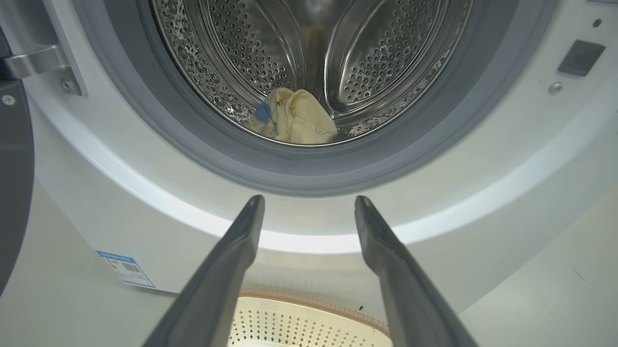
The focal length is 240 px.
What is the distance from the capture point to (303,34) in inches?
17.76

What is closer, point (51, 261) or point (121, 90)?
point (121, 90)

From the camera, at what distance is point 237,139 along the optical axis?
25.6cm

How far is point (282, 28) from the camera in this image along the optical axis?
443 mm

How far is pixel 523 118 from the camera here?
176 millimetres

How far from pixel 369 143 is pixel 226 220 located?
19.2 cm

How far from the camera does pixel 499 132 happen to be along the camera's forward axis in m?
0.19

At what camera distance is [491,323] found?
44.8cm

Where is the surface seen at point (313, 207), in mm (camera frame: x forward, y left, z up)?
(266, -8, -45)

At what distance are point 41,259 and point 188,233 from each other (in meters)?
0.45

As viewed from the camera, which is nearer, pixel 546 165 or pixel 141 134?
pixel 546 165

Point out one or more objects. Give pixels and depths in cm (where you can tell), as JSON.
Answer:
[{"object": "door", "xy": [12, 183]}, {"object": "drum", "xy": [313, 48], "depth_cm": 46.6}, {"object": "grey gasket", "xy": [193, 144], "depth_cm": 23.0}, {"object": "metal hinge", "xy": [38, 63]}]

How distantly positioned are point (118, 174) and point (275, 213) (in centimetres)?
17.2

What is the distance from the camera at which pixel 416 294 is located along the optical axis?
0.06 m

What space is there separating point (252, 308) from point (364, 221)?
322 millimetres

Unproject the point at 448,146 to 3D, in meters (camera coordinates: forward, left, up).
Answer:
(0.199, -0.120, 0.018)

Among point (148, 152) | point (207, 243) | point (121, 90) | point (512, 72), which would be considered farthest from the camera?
point (207, 243)

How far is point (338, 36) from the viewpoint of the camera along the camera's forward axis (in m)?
0.45
